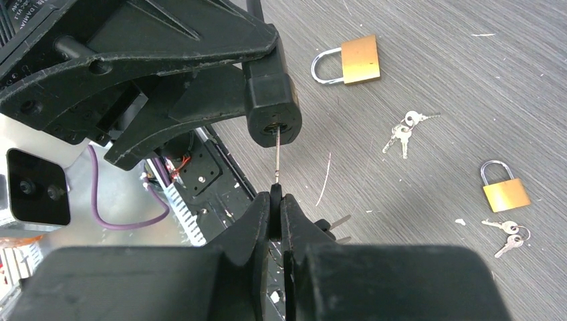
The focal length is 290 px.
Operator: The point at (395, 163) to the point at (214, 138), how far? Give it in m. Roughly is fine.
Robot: I get 0.30m.
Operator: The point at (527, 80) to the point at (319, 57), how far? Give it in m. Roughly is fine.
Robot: I get 0.27m.
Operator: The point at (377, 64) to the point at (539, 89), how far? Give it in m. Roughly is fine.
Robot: I get 0.19m.
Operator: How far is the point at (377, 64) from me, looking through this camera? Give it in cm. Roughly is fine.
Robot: I'd estimate 40cm.
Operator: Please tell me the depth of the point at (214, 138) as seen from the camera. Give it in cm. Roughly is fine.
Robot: About 51cm.
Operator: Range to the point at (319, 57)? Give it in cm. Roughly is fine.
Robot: Somewhere near 45cm.
